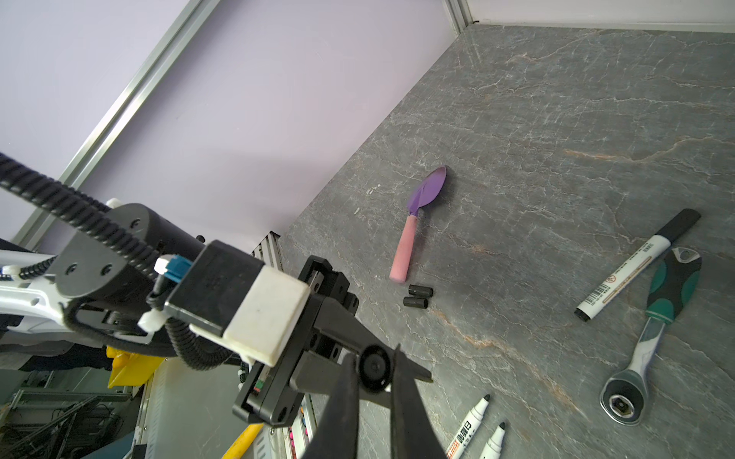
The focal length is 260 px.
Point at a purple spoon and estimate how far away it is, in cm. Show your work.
Pixel: (425, 195)
Edges: (391, 279), (434, 170)
Apparent span = √((434 - 391)² + (279 - 170)²) = 117 px
True span ≈ 19.3 cm
Distance = focal length · true span / apparent span = 260 · 19.3 / 117 = 42.9 cm
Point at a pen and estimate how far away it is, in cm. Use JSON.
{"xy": [657, 249], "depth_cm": 24.4}
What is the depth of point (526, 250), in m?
0.32
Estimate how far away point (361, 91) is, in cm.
61.4
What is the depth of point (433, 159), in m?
0.48
